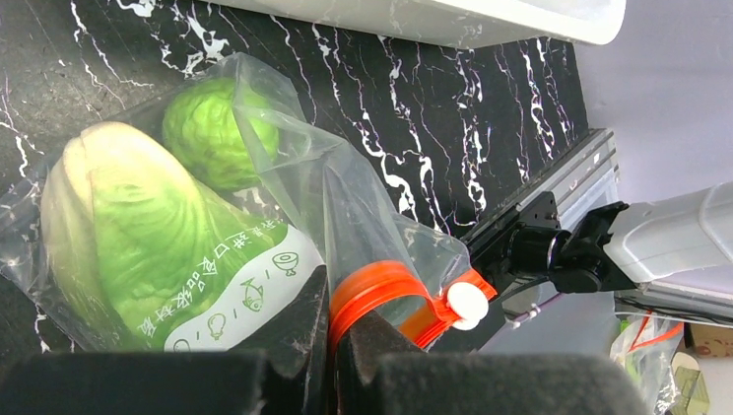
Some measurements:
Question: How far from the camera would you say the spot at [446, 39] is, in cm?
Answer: 41

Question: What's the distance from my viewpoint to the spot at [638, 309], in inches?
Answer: 29

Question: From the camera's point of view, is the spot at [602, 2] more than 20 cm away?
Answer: yes

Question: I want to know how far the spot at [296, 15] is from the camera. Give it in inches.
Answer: 13

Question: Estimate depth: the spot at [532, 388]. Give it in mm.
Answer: 32

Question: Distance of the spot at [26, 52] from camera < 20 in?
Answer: yes

